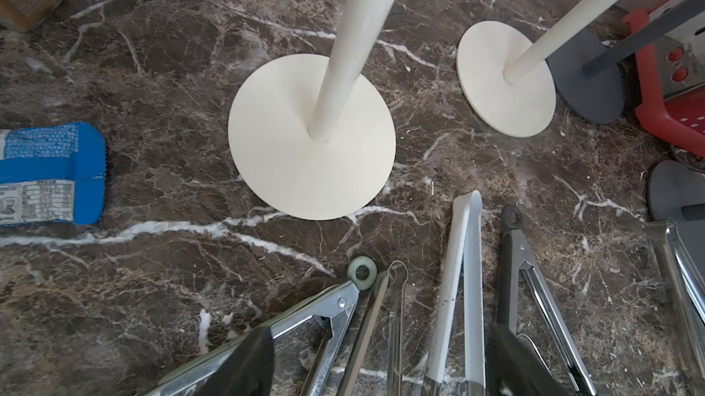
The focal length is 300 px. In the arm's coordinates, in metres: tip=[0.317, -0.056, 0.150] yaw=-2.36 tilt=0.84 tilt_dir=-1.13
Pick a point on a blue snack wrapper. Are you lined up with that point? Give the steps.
Blue snack wrapper: pixel (31, 176)
Where the gripper would land if lowered straight down: (317, 307)
Offset right in the picture ≈ -0.171 m
Offset up in the picture ≈ 0.073 m
Picture right, in the arm's axes = (cos(yaw), sin(yaw)) = (cos(-2.36), sin(-2.36)) = (-0.710, -0.704)
Picture up, in the arm's axes = (-sin(yaw), cos(yaw)) = (0.704, -0.710)
Move = offset right × picture right + offset up × picture up = -0.171 × (-0.710, -0.704) + 0.073 × (0.704, -0.710) = (0.173, 0.069) m
Goal = tip + move = (0.317, -0.056) + (0.173, 0.069) = (0.490, 0.013) m
Length of the move = √(0.173² + 0.069²) = 0.186 m
Lined up (within 0.02 m)? 0.186 ≥ 0.02, so no
